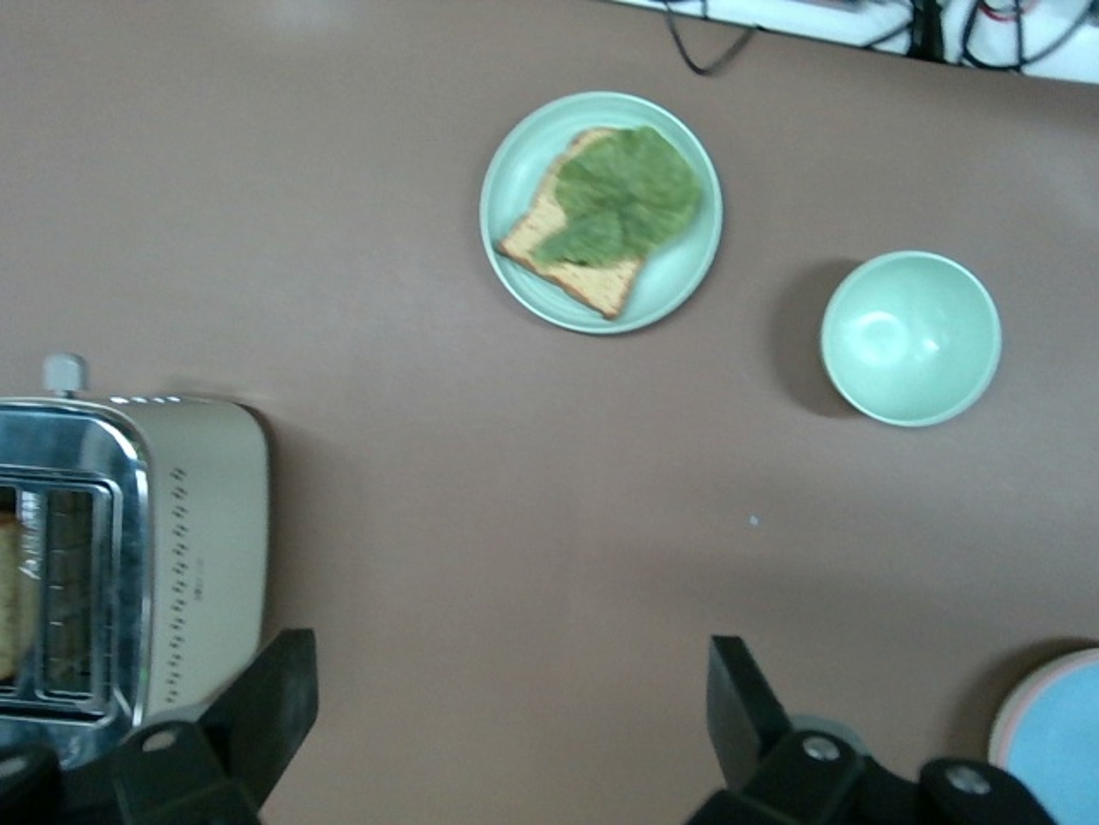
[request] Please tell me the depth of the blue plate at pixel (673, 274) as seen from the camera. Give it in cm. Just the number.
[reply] 56.0
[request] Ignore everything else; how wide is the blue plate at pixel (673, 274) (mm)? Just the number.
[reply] 201
